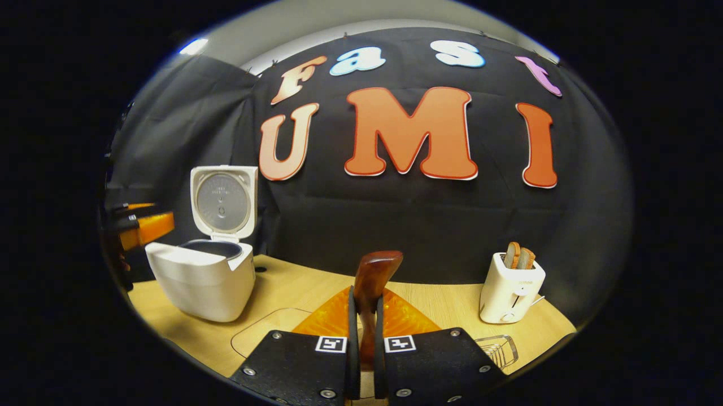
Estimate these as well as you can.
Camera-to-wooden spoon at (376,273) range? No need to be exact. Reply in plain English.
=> Looking through the camera, the wooden spoon at (376,273) is about 0.10 meters away.
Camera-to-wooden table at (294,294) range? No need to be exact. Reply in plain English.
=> Looking through the camera, the wooden table at (294,294) is about 0.45 meters away.
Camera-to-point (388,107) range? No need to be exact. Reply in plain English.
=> Looking through the camera, point (388,107) is about 0.43 meters away.
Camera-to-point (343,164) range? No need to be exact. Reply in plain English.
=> Looking through the camera, point (343,164) is about 0.50 meters away.
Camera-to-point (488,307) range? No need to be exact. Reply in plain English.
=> Looking through the camera, point (488,307) is about 0.27 meters away.
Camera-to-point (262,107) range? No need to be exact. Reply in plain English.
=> Looking through the camera, point (262,107) is about 0.64 meters away.
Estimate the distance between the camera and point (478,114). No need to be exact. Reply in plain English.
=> In camera coordinates, point (478,114) has a depth of 0.36 meters.
